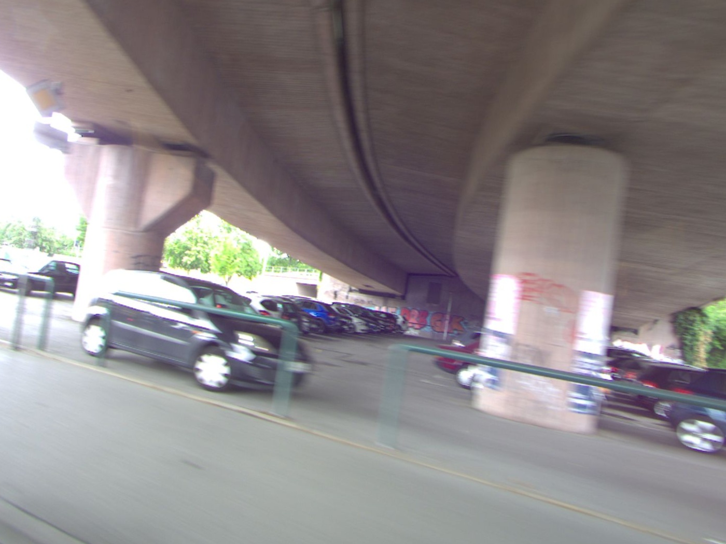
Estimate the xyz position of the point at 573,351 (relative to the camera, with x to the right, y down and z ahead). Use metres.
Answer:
(3.49, 1.28, 8.68)

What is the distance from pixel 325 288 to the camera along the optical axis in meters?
49.4

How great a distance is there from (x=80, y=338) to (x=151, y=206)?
175 inches

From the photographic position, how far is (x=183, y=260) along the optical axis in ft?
216

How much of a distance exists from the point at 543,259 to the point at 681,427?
3935 mm

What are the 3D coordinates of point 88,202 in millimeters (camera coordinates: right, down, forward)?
(-7149, -1754, 13038)

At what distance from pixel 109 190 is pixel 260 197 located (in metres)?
6.35

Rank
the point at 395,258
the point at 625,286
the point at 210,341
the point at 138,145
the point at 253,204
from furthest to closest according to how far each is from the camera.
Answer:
1. the point at 395,258
2. the point at 625,286
3. the point at 253,204
4. the point at 138,145
5. the point at 210,341

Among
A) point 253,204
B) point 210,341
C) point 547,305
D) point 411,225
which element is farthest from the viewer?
point 411,225

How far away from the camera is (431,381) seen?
13.7 m

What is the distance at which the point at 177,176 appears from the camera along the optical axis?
12.9 m

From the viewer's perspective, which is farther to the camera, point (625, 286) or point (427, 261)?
point (427, 261)

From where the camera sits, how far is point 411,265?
1675 inches

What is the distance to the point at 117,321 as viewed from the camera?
7.47m

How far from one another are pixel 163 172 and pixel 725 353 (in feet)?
154

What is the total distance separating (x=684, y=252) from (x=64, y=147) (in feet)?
53.0

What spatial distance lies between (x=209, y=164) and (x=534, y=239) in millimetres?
9744

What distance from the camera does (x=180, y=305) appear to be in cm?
635

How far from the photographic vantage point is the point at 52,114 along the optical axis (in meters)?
7.07

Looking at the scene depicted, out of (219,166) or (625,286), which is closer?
(219,166)

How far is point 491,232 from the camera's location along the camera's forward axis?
17.9m

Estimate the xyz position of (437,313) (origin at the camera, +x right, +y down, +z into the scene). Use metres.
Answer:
(6.65, 3.63, 46.01)
